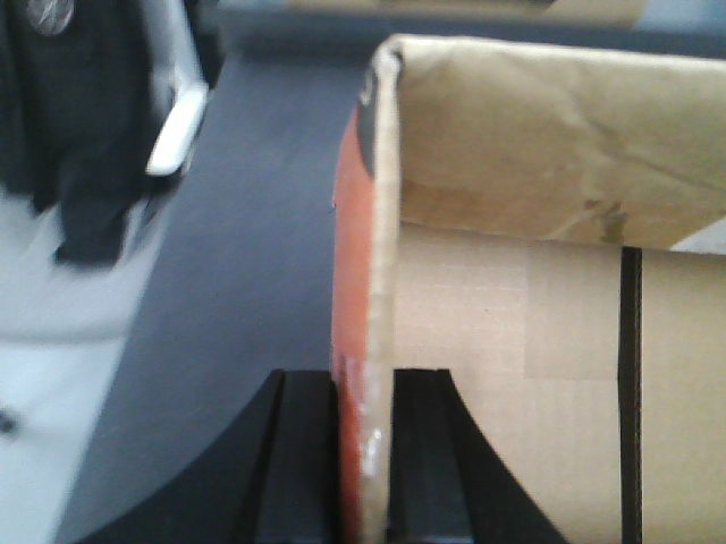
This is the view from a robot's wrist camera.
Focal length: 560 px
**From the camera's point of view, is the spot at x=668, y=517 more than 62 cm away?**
no

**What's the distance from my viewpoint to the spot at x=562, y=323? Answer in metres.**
0.274

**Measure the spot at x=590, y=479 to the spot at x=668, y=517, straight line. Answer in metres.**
0.044

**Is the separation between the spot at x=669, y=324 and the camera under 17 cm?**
no

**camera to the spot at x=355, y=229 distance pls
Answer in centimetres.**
10.6

